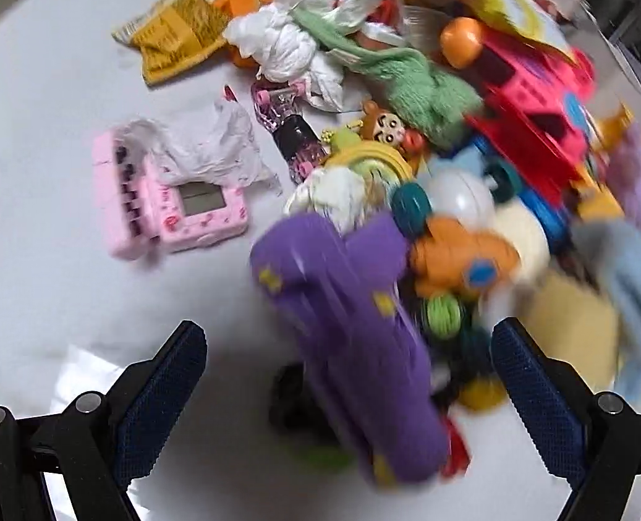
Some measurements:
**What depth does the camera see the pink toy located at x=162, y=206 at? Measure in cm. No need to be exact.**
about 15 centimeters

**What's the distance from my viewpoint to the purple toy located at x=348, y=335? Measure in cm. No need to be exact.**
about 11 centimeters

**How far are the spot at x=99, y=233 and the spot at x=32, y=201 from each other? Measure in cm. No need to be exact.**
about 4 centimeters

**How far off is the spot at x=99, y=233 from whoever took this picture? Measure in cm. No need to be exact.**
about 16 centimeters

**Which one is more distant from the lens: the spot at x=188, y=381 or the yellow snack wrapper located at x=175, y=31?**
the yellow snack wrapper located at x=175, y=31

**how about the spot at x=213, y=416, is it farther than 30 centimeters from the camera**
no

